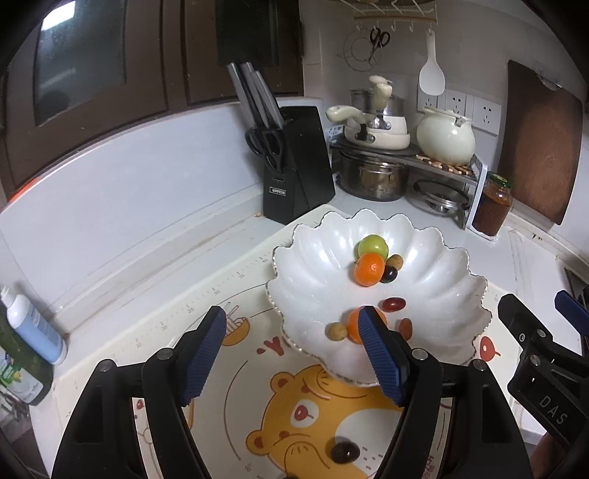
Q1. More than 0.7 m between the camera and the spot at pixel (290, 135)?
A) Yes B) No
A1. B

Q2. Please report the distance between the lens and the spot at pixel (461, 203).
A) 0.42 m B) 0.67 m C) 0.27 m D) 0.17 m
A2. A

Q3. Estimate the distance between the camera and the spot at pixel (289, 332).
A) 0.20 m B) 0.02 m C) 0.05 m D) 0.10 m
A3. A

